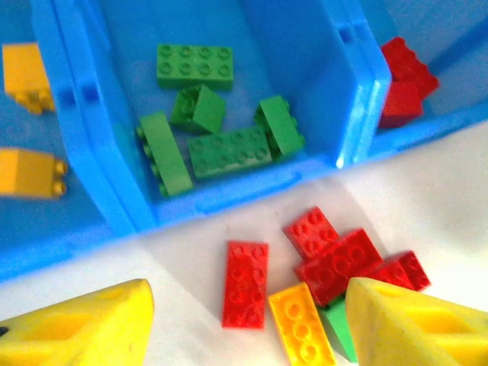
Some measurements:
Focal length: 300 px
Imagine a barrier running down the left edge of the frame. Which would be nearer to it sideways, the green brick at pixel [185, 65] or the yellow brick at pixel [300, 329]?

The green brick

If a gripper meant to grasp the leftmost of the yellow brick at pixel [300, 329] or the green brick at pixel [185, 65] in the image slipped onto the other one, which did it end up grasping?

The yellow brick

